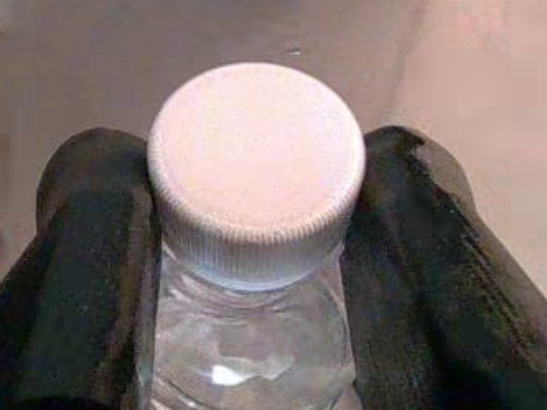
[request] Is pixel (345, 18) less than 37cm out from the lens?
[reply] No.
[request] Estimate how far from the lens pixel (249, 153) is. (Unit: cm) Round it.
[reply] Roughly 8cm.
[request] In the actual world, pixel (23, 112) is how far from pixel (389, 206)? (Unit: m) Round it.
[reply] About 0.70m, straight-line.
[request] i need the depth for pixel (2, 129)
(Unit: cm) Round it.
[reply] I'd estimate 71cm.
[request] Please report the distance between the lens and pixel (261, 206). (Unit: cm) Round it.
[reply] Roughly 8cm from the viewpoint.
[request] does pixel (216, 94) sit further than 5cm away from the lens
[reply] Yes.
